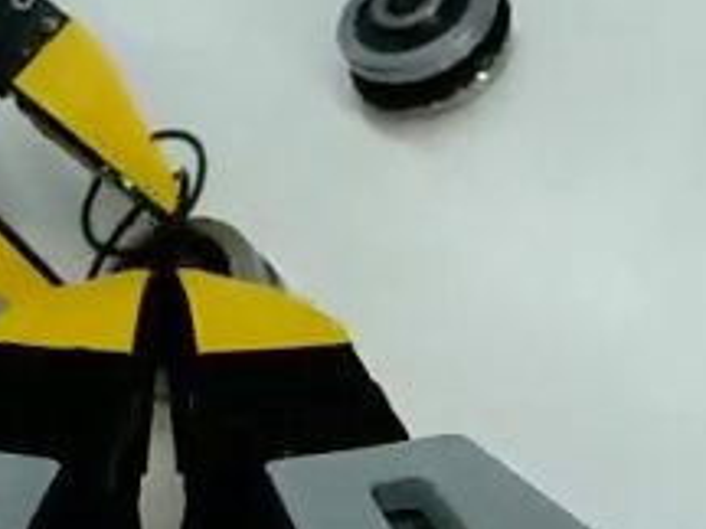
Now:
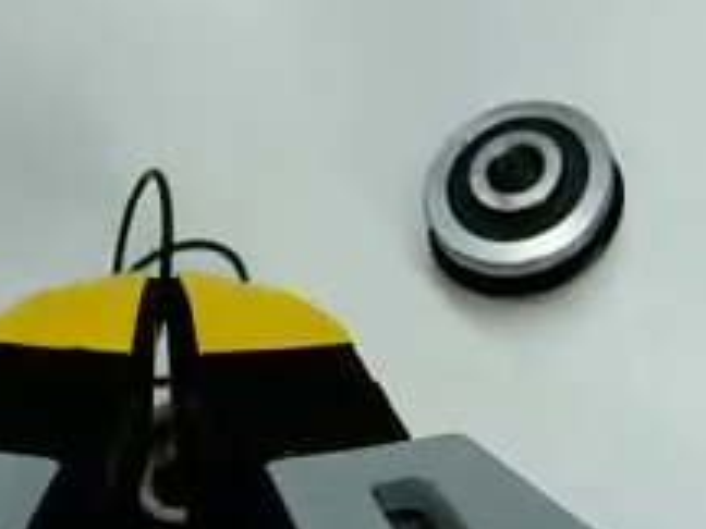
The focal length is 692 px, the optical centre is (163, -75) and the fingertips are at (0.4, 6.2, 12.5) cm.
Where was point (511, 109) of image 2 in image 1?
out of view
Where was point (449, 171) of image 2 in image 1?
[356, 13]
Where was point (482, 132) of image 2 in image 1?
out of view
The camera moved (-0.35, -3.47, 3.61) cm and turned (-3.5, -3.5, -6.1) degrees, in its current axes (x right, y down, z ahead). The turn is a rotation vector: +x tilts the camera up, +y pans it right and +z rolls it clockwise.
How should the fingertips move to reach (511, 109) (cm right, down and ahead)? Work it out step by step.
Same point in image 1: out of view, so can't triangulate
Estimated depth ≈ 13.7 cm
Right of the camera ≈ 7.8 cm
Down from the camera ≈ 4.1 cm
Offset = (right, down, depth) − fingertips = (7.8, 4.1, 13.7) − (0.4, 6.2, 12.5) = (7.4, -2.1, 1.2) cm
If I closed now, would that point be between the fingertips? no
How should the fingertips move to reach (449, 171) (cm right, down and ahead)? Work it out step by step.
Same point in image 1: (356, 13)
Lens distortion: too large to triangulate
Estimated depth ≈ 13.3 cm
Right of the camera ≈ 6.1 cm
Down from the camera ≈ 5.3 cm
Offset = (right, down, depth) − fingertips = (6.1, 5.3, 13.3) − (0.4, 6.2, 12.5) = (5.7, -0.9, 0.8) cm
If I closed now, would that point be between the fingertips? no
